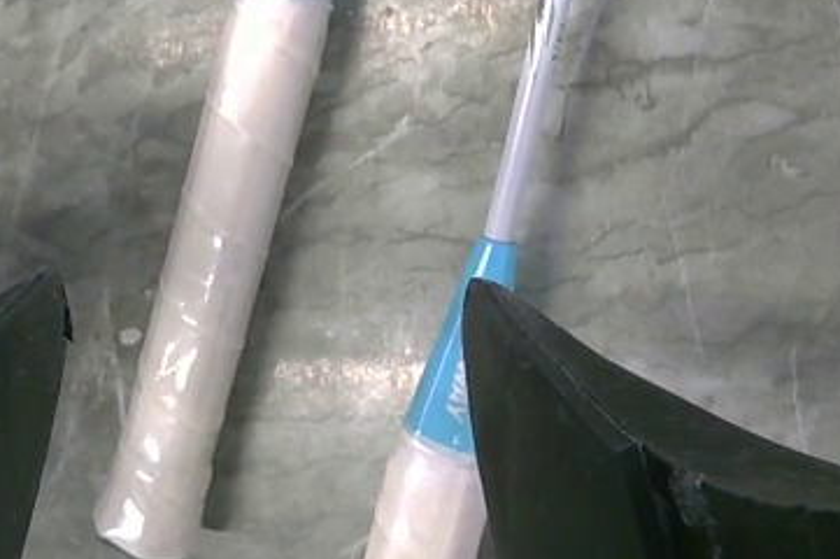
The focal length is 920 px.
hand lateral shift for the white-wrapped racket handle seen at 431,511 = right: 0.037 m
